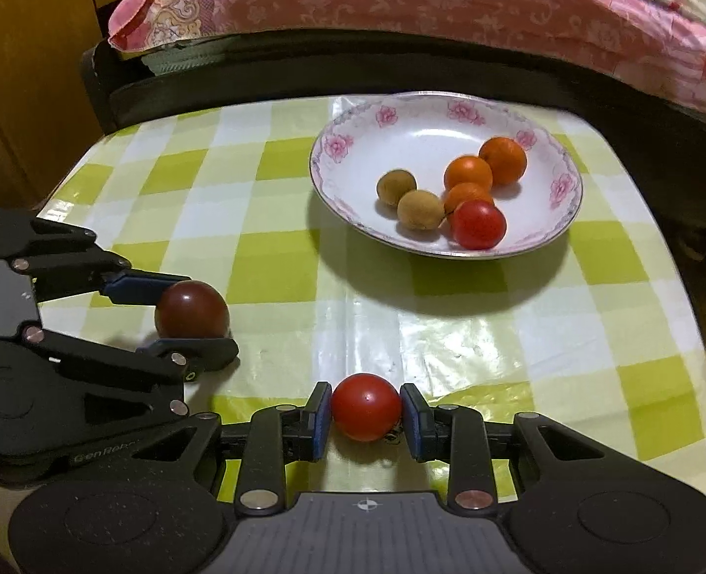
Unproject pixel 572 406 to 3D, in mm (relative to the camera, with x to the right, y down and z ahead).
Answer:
(110, 59, 154)

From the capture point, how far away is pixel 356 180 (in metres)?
0.245

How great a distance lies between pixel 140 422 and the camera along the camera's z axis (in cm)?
9.7

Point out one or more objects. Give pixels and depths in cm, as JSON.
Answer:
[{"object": "red tomato", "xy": [366, 407], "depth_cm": 13.1}]

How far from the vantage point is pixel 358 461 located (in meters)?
0.152

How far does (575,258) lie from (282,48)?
0.326 m

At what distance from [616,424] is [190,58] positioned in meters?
0.490

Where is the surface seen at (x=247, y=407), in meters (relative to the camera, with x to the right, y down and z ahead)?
(-0.053, 0.059, 0.171)

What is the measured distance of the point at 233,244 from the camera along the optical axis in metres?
0.234

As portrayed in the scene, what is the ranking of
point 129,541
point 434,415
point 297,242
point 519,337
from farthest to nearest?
point 297,242, point 519,337, point 434,415, point 129,541

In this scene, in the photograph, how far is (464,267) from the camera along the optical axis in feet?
0.689

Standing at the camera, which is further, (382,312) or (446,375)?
(382,312)

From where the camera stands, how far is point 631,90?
0.262 m

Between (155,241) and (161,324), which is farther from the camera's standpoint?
(155,241)

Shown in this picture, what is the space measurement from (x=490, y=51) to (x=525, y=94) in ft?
0.184

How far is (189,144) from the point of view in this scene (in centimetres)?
30.9

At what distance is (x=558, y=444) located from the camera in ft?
0.231

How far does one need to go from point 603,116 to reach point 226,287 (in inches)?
15.59
